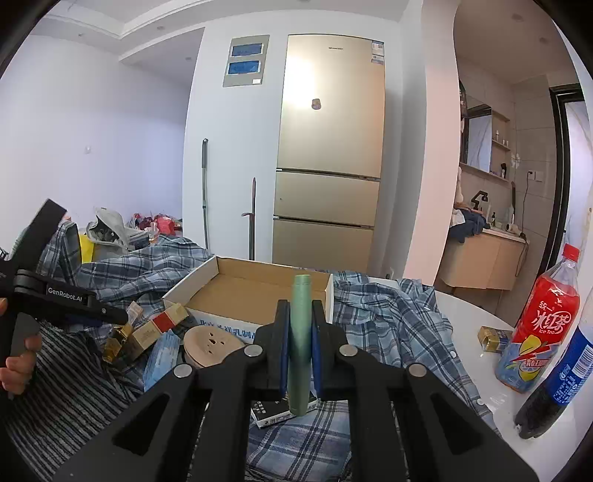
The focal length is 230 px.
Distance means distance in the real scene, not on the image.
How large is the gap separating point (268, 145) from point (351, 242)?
3.101 ft

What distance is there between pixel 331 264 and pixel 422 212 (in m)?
0.594

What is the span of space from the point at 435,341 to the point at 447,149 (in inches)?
47.28

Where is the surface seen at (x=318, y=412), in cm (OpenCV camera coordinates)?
(2.4, 17.0, 19.0)

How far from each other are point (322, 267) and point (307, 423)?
1051 millimetres

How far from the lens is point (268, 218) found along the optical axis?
5.609 ft

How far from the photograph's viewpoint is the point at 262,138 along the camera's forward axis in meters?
1.528

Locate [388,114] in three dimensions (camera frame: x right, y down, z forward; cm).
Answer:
(68.2, -97.8, 136.1)

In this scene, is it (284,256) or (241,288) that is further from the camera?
(284,256)

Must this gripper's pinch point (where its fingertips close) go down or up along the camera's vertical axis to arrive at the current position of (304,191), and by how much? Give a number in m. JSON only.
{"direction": "up", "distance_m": 0.313}

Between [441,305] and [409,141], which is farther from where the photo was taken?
[409,141]

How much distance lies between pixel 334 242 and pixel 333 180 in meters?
0.317

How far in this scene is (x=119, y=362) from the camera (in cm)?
18.8

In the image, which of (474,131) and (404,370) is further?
(474,131)

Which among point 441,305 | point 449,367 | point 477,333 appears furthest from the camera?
point 441,305

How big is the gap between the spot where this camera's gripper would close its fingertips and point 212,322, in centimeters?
19.5

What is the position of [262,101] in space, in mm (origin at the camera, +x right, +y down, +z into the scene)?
(-245, -1087, 1433)

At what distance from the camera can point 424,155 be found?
102.4 cm

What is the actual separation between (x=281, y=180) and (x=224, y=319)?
942mm

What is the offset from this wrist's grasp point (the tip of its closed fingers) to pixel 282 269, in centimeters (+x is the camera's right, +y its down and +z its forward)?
(-2.7, 0.6, 31.0)

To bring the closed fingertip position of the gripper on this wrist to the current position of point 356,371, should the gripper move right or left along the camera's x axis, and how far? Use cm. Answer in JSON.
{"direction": "right", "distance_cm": 1.9}

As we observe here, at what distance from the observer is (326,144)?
1022 mm

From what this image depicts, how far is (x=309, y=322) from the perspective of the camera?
0.341 ft

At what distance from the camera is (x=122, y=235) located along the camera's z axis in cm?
43.9

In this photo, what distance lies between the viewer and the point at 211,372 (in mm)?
68

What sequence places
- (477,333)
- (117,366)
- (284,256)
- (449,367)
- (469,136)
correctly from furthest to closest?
(469,136) > (284,256) > (477,333) > (449,367) > (117,366)

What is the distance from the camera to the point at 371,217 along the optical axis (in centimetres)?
109.7
